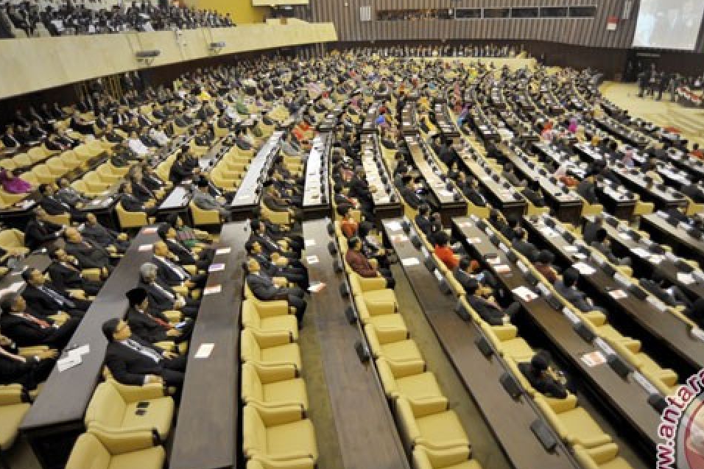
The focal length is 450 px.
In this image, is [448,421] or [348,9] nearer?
[448,421]

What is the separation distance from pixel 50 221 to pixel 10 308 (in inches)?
129

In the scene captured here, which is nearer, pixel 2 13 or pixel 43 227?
pixel 43 227

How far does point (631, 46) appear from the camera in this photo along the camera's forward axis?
898 inches

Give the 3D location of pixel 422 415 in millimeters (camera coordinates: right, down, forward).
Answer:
(639, 1626, 4003)

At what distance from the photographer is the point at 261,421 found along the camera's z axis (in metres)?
3.86

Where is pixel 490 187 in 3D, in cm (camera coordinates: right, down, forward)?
(286, -98, 907)

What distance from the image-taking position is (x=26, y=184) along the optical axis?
9232mm

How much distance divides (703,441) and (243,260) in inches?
213

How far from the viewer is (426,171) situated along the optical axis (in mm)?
10100

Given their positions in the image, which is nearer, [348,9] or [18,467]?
[18,467]

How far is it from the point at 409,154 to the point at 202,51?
12.2 meters

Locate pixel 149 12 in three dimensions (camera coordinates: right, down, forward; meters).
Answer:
(-7.89, -8.76, 18.23)

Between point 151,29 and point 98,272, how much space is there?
13003 mm

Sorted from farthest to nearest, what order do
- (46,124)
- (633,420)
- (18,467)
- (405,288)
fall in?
(46,124) → (405,288) → (18,467) → (633,420)

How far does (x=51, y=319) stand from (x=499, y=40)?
3170 centimetres

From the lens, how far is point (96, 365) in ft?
14.6

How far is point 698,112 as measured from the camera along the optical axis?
56.4ft

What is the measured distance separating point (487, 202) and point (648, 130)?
27.8 feet

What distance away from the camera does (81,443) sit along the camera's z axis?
351 cm

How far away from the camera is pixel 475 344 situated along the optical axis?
4473mm

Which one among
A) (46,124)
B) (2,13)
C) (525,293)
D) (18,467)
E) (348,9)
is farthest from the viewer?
(348,9)

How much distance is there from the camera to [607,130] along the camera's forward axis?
14.0 m
